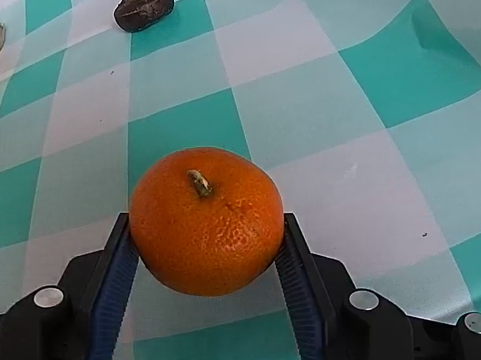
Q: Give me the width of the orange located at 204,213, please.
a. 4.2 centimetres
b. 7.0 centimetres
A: a.
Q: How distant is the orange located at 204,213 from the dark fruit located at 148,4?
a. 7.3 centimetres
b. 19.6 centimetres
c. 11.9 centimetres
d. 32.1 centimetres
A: b.
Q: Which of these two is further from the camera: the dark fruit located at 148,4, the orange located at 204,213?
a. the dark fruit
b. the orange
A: a.
